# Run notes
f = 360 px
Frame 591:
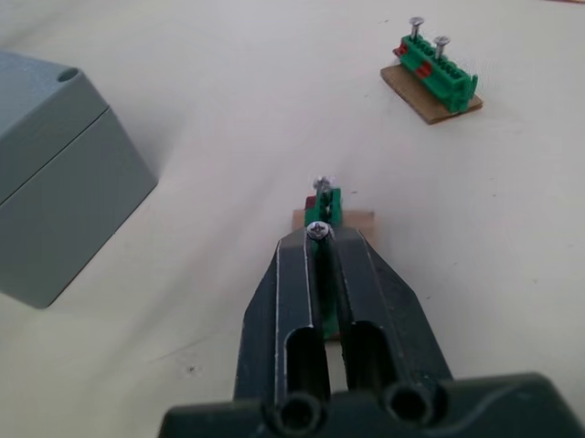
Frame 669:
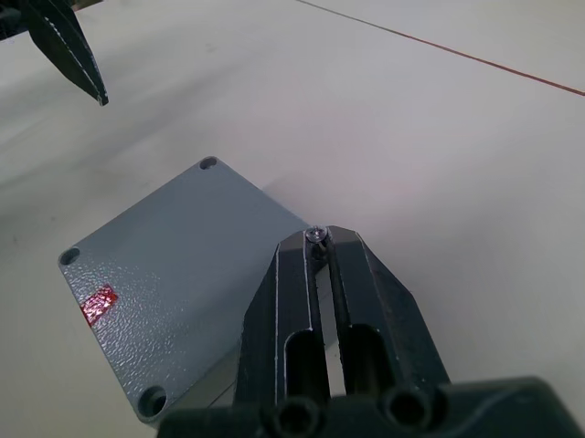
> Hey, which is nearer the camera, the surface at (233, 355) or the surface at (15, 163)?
The surface at (233, 355).
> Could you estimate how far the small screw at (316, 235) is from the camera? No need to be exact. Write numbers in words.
Eleven centimetres.
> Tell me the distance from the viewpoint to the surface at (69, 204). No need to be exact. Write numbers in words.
Twenty-two centimetres.
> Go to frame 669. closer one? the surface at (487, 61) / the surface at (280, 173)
The surface at (280, 173).
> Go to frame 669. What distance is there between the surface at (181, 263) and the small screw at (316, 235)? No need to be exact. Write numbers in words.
Five centimetres.
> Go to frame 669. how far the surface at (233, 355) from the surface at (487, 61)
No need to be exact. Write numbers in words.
Twenty-seven centimetres.
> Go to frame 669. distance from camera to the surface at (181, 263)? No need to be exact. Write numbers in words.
Twelve centimetres.
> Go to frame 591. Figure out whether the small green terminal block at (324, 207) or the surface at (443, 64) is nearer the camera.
The small green terminal block at (324, 207).
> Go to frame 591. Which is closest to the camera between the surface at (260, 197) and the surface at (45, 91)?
The surface at (45, 91).
